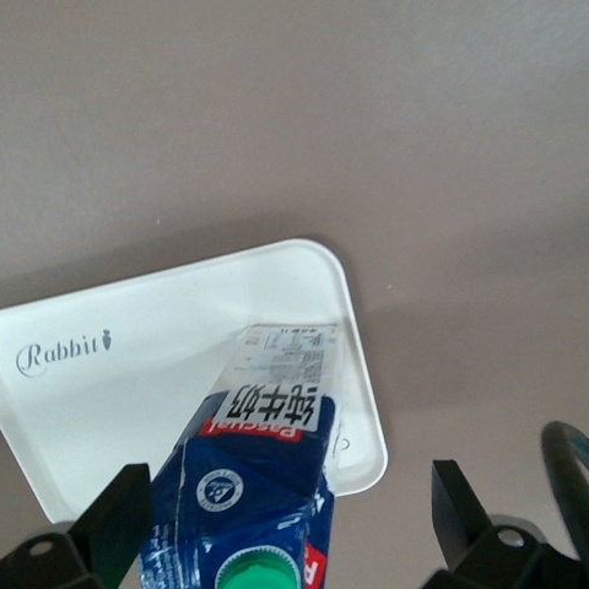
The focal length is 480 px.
1. Is the tray at pixel <112, 331> at a distance of more than 0.3m from the gripper's fingertips, in a straight line? Answer yes or no.
No.
2. Looking at the image, are the gripper's fingertips to the left or to the right of the carton at pixel <254, 492>?
Right.
3. To bring the tray at pixel <112, 331> over to the carton at pixel <254, 492>, does the robot need to move it down or up in the image?
Down.
4. Answer farther or closer: relative to the camera, which way must the tray at pixel <112, 331> move to reach the carton at pixel <254, 492>?
Closer.
